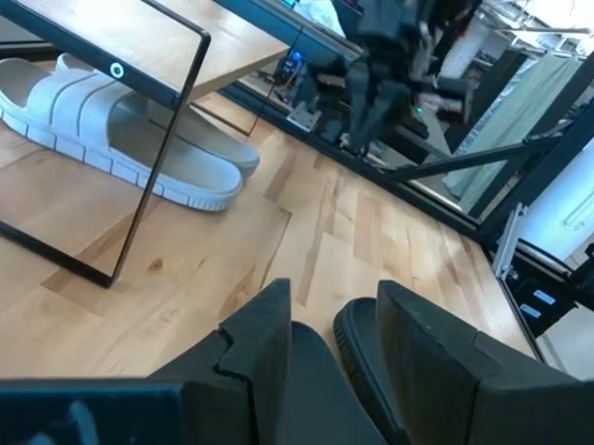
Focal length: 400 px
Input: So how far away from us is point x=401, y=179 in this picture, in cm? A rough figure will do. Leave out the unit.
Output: 79
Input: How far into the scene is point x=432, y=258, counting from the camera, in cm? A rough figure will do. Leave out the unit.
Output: 58
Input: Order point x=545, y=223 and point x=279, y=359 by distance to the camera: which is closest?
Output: point x=279, y=359
